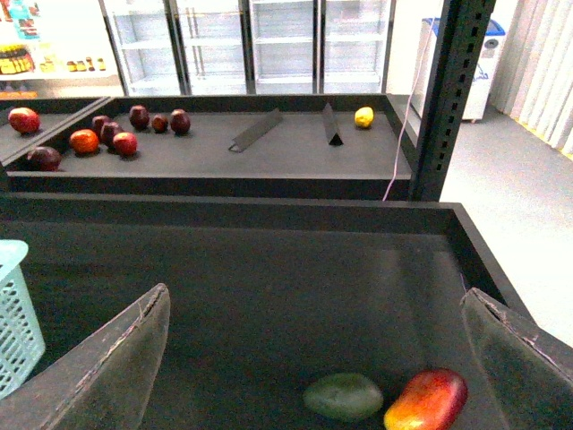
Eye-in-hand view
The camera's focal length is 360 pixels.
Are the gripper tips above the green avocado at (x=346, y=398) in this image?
Yes.
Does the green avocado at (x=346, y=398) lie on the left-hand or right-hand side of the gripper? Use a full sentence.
To bring the tool in line with the green avocado at (x=346, y=398), nudge it right.
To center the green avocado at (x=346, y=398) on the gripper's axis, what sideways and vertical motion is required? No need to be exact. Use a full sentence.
To line the gripper up with the green avocado at (x=346, y=398) in its own frame, it should move 0.07m right and 0.35m down.
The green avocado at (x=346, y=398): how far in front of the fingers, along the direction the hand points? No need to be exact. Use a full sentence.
Projected onto the approach axis, the distance from the fingertips to the green avocado at (x=346, y=398) comes to 0.20m.
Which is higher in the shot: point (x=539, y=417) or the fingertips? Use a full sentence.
In the shot, the fingertips appear higher than point (x=539, y=417).
